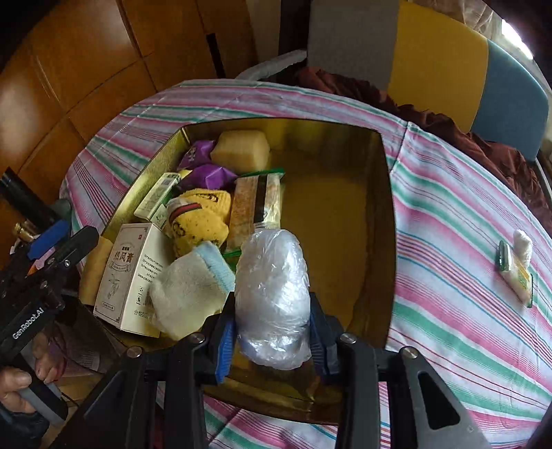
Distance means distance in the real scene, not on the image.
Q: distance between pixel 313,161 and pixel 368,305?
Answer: Looks like 183 millimeters.
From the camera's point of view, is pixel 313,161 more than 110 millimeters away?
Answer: yep
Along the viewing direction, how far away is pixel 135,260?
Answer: 151 millimeters.
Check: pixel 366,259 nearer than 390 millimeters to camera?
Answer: yep
